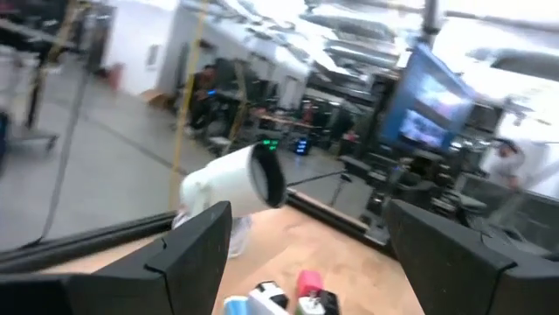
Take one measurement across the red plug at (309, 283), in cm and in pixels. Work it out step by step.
Physical size ~ 3.9 cm
Edges: (297, 283), (322, 283)
Apparent size = 322 - 297 = 25 px
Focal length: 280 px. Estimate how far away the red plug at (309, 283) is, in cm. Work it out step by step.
Depth = focal length * physical size / apparent size = 280 * 3.9 / 25 = 43.7 cm
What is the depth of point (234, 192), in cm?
41.8
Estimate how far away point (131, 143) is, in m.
3.64
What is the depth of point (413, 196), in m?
0.52
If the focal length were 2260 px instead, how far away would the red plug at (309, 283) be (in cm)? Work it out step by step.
Depth = focal length * physical size / apparent size = 2260 * 3.9 / 25 = 352.6 cm
